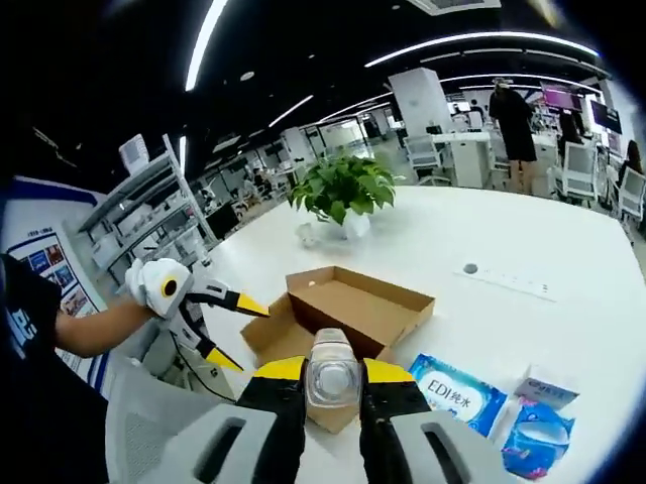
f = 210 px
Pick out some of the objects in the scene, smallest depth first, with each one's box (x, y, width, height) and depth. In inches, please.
1. blue tissue pack: [409, 354, 98, 83]; 8.1 in
2. brown cardboard box: [241, 266, 194, 168]; 16.1 in
3. green potted plant: [288, 154, 107, 82]; 26.5 in
4. white office chair: [490, 131, 20, 59]; 79.3 in
5. white office chair: [404, 134, 47, 51]; 107.3 in
6. white office chair: [467, 111, 16, 19]; 133.1 in
7. computer monitor: [447, 101, 23, 14]; 155.9 in

